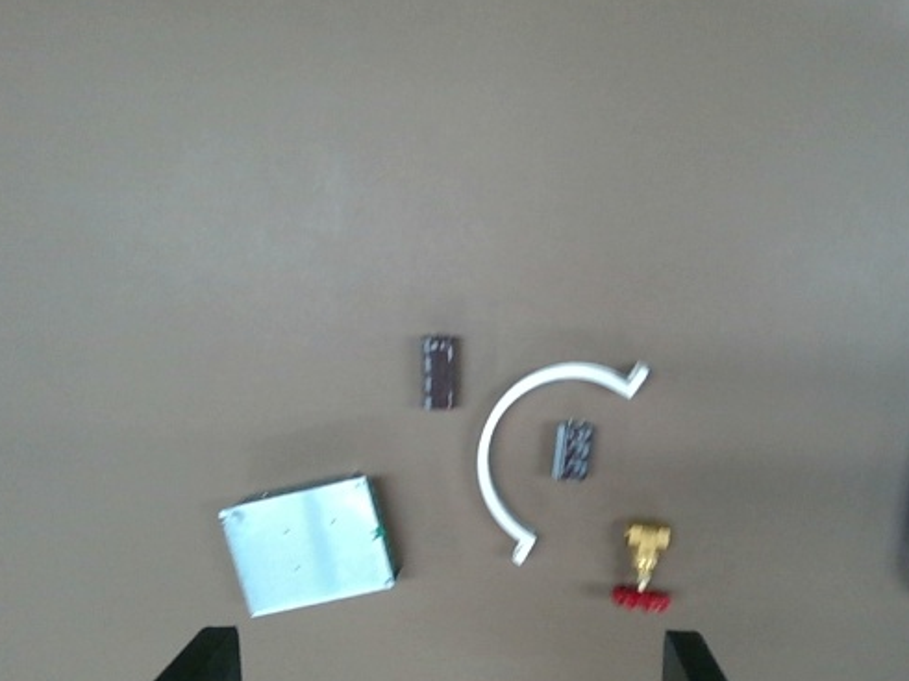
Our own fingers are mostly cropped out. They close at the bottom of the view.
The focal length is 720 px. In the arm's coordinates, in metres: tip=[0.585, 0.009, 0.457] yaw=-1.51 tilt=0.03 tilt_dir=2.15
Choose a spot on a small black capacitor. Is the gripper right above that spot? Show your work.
Small black capacitor: at (576, 452)
Spot straight below the gripper: (499, 417)
Gap right in the image: about 0.064 m
Gap up in the image: about -0.031 m
Image right, in the arm's axes = (cos(yaw), sin(yaw)) = (cos(-1.51), sin(-1.51)) = (0.061, -0.998)
Image up, in the arm's axes = (-sin(yaw), cos(yaw)) = (0.998, 0.061)
Move = gap right * image right + gap up * image up = 0.064 * (0.061, -0.998) + (-0.031) * (0.998, 0.061) = (-0.027, -0.066) m
New position = tip + move = (0.585, 0.009) + (-0.027, -0.066) = (0.558, -0.057) m
Distance to move = sqrt((-0.027)^2 + (-0.066)^2) = 0.071 m
Lined up (within 0.02 m)? 0.071 >= 0.02, so no
